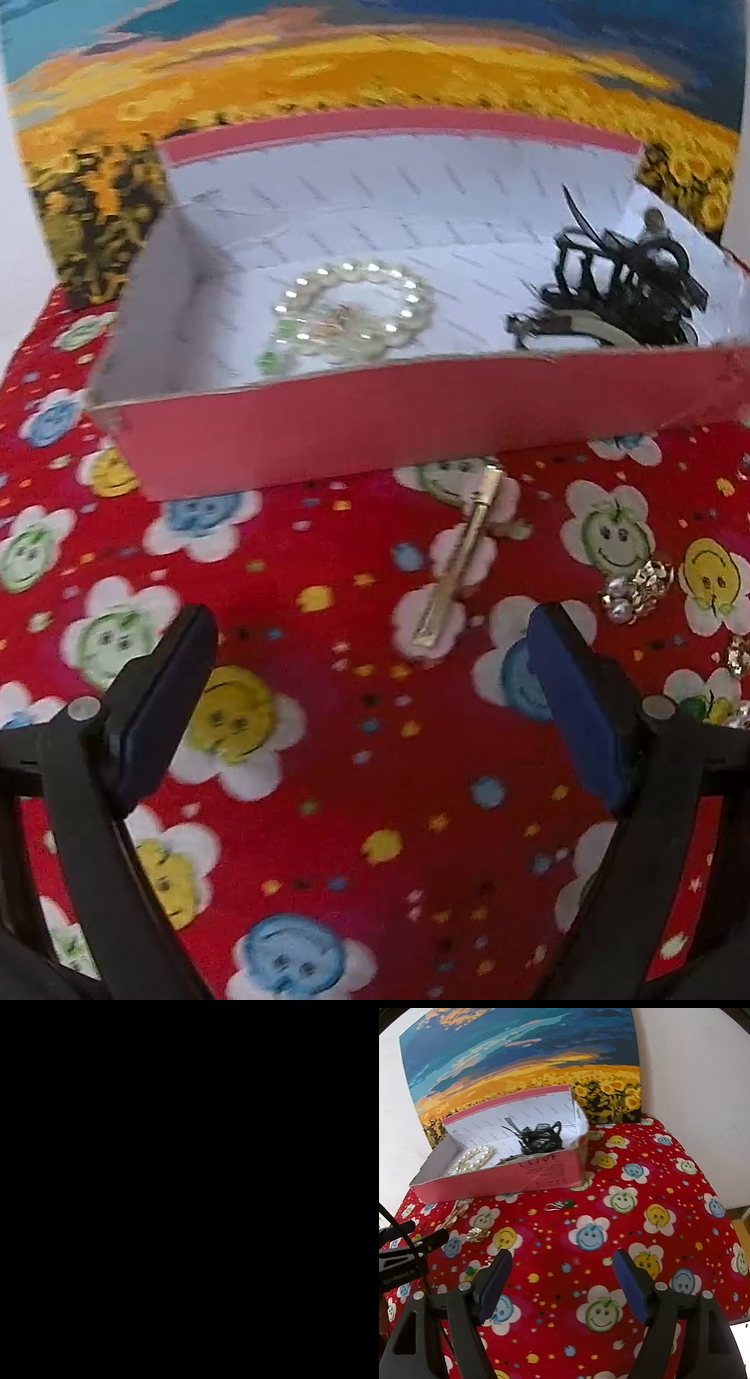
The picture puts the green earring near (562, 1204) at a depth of 19 cm.
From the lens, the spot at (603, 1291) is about 12 cm away.
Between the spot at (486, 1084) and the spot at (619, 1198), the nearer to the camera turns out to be the spot at (619, 1198).
